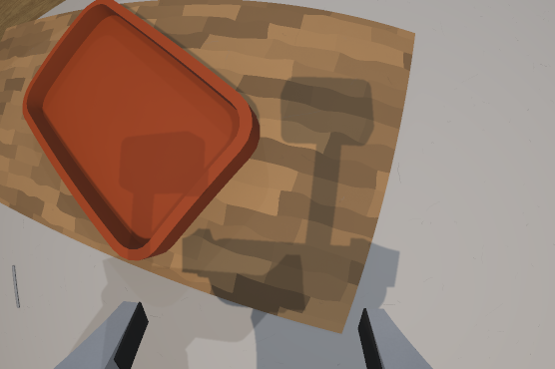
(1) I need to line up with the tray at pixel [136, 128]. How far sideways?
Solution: Left: 3.8 inches.
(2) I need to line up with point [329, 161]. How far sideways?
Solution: Right: 1.7 inches.
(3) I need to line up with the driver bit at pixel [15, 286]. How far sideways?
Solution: Left: 10.6 inches.
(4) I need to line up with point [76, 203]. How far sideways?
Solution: Left: 6.3 inches.
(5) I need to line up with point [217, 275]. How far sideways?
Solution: Left: 1.2 inches.
